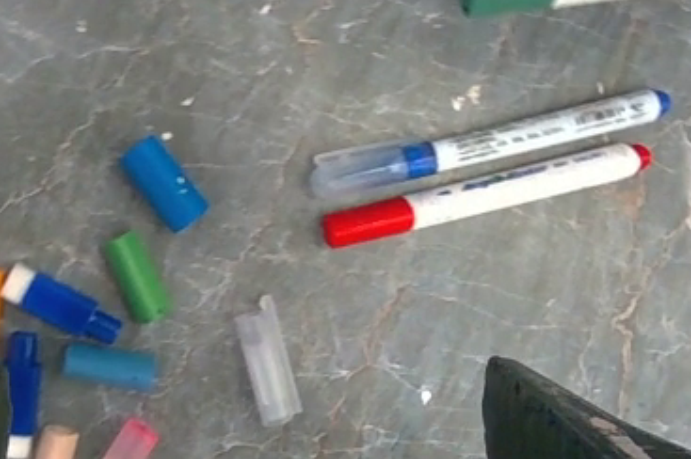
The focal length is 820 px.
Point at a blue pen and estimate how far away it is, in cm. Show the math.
Pixel: (360, 170)
Edges: (311, 179), (670, 107)
Span in pixels = √((670 − 311)² + (179 − 107)²) = 366 px
True span ≈ 13.4 cm
Depth = focal length × true span / span in pixels = 820 × 13.4 / 366 = 30.0 cm
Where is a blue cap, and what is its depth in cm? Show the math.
Pixel: (155, 172)
Edges: (134, 145), (192, 221)
Span in pixels = √((192 − 134)² + (221 − 145)²) = 96 px
True span ≈ 3.1 cm
Depth = focal length × true span / span in pixels = 820 × 3.1 / 96 = 26.5 cm
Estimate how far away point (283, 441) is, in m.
0.29
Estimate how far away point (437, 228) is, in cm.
29.4
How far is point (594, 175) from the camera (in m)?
0.29
